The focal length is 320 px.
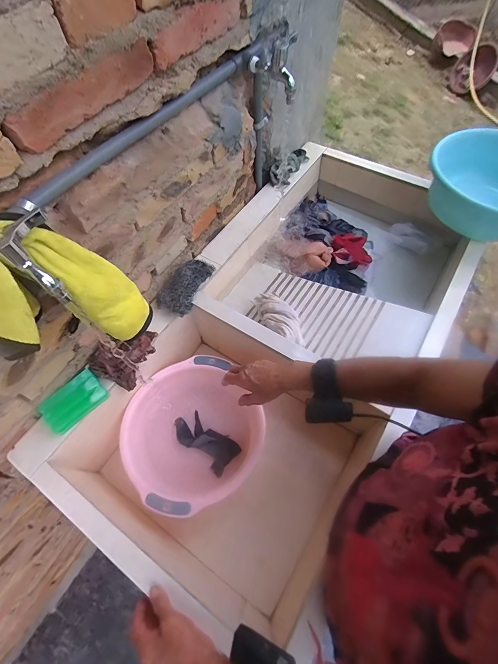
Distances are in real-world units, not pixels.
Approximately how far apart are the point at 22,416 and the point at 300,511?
1.870 ft

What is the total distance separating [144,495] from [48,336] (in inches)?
13.18

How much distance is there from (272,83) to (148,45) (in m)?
0.423

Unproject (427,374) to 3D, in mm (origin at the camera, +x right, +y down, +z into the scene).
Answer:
(234, 56, 422)

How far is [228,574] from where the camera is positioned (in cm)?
61.7

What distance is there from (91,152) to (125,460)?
1.776 feet

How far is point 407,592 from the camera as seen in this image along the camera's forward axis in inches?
9.62

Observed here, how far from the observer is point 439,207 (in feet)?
2.680

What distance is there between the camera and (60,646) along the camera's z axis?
97.0 centimetres

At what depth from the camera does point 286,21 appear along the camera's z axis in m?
0.697

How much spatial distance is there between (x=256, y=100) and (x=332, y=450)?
85.4 centimetres

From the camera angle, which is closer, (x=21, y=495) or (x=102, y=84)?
(x=102, y=84)

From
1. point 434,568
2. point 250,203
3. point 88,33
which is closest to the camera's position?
point 434,568

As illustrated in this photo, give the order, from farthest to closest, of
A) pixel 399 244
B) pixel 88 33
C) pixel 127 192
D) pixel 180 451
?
pixel 399 244, pixel 180 451, pixel 127 192, pixel 88 33

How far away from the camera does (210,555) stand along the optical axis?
63.4 centimetres

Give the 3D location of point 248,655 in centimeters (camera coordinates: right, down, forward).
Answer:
(0.0, 36.8, 36.5)

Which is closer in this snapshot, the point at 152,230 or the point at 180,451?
the point at 152,230

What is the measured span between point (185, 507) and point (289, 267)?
2.114ft

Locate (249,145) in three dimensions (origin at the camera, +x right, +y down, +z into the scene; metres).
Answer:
(0.002, -0.468, 0.804)

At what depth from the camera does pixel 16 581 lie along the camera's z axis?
31.52 inches

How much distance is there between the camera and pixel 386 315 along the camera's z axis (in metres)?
0.735

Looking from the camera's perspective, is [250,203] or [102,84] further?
[250,203]

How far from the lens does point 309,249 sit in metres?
0.937
